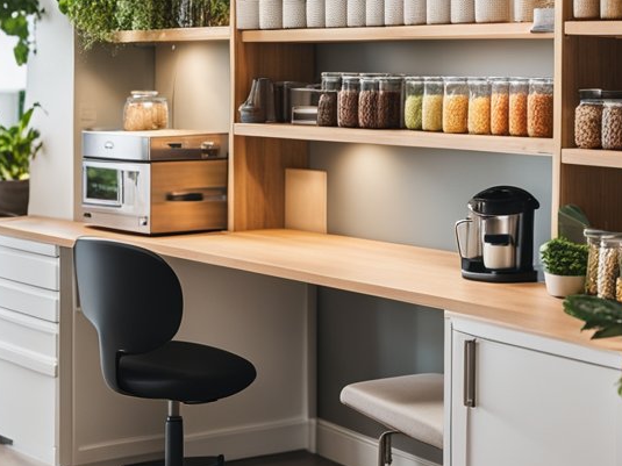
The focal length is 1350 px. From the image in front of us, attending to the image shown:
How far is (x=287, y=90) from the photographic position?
4.72 meters

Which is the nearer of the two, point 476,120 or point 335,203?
point 476,120

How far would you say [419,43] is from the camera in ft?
14.9

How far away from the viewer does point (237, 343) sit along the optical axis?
496 centimetres

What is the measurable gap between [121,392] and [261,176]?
1.20 m

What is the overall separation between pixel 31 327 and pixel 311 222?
109 cm

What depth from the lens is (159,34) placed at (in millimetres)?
4954

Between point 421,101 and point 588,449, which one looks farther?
point 421,101

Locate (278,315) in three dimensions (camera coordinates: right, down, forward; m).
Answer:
(-0.12, 0.31, 5.06)

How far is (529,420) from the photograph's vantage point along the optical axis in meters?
3.31

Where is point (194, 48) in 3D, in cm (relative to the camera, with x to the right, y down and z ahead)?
(-46, -73, 530)

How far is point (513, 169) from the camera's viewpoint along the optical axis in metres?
4.22

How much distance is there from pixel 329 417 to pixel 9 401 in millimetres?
1210

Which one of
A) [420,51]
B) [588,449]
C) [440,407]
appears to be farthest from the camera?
[420,51]

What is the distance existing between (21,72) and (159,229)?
270cm

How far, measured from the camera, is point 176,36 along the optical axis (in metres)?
4.91

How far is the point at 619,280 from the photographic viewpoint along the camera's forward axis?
345 cm

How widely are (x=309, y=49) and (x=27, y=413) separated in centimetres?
170

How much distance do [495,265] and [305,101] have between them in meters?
1.13

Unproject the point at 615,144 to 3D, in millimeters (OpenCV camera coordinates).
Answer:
(770, -227, 3521)

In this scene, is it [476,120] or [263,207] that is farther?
[263,207]

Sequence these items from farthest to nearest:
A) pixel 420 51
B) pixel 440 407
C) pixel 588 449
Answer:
1. pixel 420 51
2. pixel 440 407
3. pixel 588 449

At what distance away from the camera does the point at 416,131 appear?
4143mm
